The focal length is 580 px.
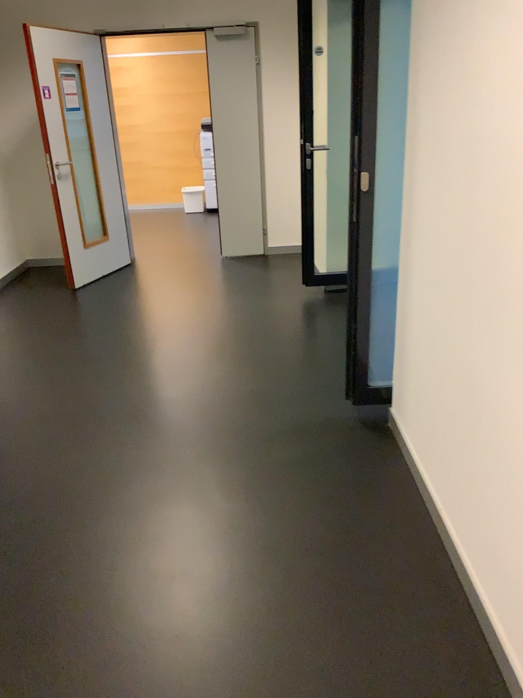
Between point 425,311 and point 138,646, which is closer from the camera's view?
point 138,646

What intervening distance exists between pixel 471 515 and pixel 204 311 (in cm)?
288

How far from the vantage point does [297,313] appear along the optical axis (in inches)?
160

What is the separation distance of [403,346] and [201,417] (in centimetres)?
103

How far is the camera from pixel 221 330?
385 centimetres

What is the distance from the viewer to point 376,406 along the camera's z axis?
2617 millimetres

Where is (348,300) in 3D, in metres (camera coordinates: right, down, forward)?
(0.38, -0.18, 2.47)

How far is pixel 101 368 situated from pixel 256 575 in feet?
6.29

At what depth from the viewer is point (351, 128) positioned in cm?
220

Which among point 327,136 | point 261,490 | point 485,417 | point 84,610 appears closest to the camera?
point 485,417

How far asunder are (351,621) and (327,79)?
10.8 feet

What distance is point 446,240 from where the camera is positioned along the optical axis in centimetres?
179

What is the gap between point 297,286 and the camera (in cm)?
470

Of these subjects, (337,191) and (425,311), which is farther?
(337,191)

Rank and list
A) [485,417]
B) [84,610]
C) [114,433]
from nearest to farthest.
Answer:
1. [485,417]
2. [84,610]
3. [114,433]

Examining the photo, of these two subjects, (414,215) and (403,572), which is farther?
(414,215)

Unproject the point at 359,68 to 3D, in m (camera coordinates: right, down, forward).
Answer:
(0.36, -0.98, 2.09)

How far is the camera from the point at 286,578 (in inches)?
71.2

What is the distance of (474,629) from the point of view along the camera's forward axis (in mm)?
1591

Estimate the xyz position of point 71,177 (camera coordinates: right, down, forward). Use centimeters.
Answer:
(-155, -134, 475)

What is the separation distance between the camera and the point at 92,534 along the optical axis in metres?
2.04

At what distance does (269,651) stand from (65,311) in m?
3.44

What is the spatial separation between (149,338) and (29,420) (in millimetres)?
1106
